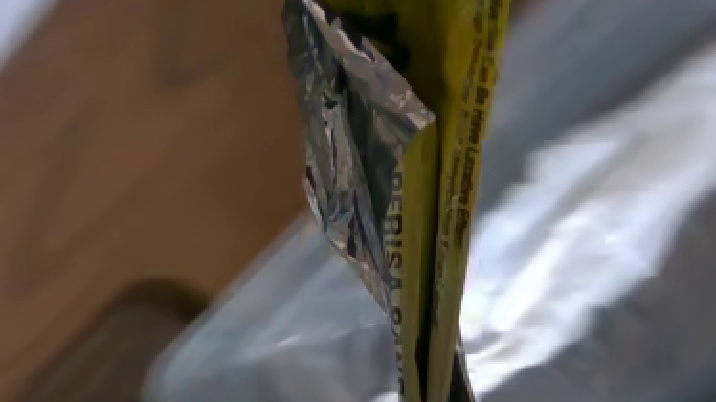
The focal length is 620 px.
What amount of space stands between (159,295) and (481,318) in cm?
16.9

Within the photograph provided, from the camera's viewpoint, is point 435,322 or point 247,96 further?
point 247,96

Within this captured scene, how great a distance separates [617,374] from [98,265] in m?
0.27

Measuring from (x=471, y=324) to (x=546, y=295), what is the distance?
33mm

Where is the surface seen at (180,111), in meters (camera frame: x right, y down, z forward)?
(-0.091, -0.046, 0.335)

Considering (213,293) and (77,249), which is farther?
(77,249)

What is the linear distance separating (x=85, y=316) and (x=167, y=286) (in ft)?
0.20

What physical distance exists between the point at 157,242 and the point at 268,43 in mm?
117

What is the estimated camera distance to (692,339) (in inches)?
8.86

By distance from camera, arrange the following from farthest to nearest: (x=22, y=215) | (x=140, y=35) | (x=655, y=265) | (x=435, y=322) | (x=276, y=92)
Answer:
(x=22, y=215)
(x=140, y=35)
(x=276, y=92)
(x=655, y=265)
(x=435, y=322)

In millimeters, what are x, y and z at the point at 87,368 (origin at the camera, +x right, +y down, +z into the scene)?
(-141, 88, 334)

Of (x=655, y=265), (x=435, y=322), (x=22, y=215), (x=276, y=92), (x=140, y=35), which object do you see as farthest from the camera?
(x=22, y=215)

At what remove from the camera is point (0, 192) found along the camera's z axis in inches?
14.98

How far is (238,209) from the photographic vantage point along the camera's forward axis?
31.4cm

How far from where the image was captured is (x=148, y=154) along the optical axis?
1.118 feet

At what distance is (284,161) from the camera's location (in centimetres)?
30.7

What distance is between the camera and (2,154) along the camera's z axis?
383mm

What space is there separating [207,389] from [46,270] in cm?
12.6

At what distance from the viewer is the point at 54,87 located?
14.62 inches

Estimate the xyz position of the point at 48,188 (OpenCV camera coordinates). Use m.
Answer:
(-0.172, -0.006, 0.366)

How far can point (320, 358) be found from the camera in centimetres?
28.2

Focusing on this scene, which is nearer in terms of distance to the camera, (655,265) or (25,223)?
(655,265)

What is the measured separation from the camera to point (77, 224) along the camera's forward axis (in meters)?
0.36
